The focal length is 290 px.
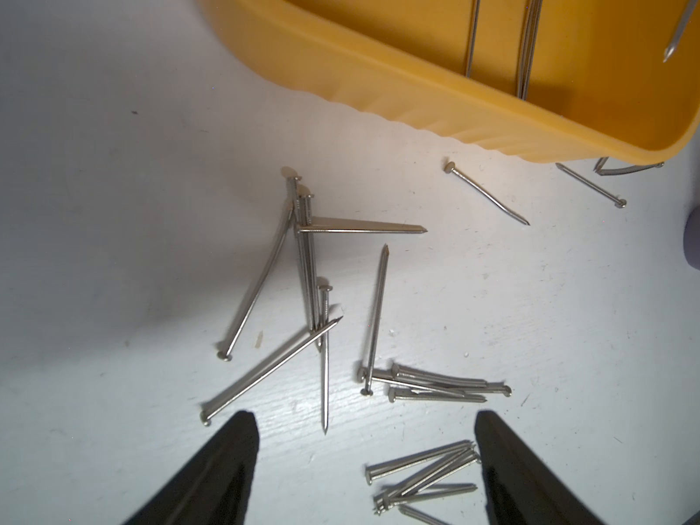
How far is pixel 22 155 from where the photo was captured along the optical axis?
0.112 meters

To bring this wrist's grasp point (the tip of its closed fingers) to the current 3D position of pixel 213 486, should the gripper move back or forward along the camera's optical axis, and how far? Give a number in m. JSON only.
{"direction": "back", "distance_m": 0.021}

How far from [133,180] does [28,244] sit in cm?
4.1

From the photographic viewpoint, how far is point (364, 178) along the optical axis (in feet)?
0.496

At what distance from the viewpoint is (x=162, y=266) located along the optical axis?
0.129m

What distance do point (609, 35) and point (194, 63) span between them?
0.230 m

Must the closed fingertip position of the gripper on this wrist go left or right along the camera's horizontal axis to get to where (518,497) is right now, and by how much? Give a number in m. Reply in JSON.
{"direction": "right", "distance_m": 0.033}

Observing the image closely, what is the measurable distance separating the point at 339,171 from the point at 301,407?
0.114m

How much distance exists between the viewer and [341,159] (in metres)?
0.147

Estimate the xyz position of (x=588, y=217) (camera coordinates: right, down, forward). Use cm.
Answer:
(17.8, -3.1, 20.6)

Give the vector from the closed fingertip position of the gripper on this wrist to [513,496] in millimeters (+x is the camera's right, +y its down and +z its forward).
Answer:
(33, 5, -26)

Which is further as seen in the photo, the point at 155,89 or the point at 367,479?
the point at 367,479

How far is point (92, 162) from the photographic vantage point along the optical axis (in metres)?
0.118

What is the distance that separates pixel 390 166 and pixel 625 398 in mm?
288

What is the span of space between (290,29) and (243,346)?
11.9 centimetres

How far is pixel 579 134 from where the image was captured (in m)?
0.109

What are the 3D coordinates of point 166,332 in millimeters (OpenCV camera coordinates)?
(-78, 28, 132)

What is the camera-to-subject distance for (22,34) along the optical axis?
0.357ft

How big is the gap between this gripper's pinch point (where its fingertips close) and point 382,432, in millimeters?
87

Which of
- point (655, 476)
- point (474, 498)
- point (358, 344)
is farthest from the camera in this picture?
point (655, 476)

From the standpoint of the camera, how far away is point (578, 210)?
0.203 metres

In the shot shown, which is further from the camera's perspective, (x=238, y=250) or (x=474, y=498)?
(x=474, y=498)

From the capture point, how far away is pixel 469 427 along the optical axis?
0.627 feet

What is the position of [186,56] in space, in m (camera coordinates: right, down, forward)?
(-0.066, -0.079, 0.123)

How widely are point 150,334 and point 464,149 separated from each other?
0.592 ft

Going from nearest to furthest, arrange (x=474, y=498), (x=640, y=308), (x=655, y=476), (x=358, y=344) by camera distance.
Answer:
(x=358, y=344) → (x=474, y=498) → (x=640, y=308) → (x=655, y=476)

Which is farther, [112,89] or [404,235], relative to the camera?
[404,235]
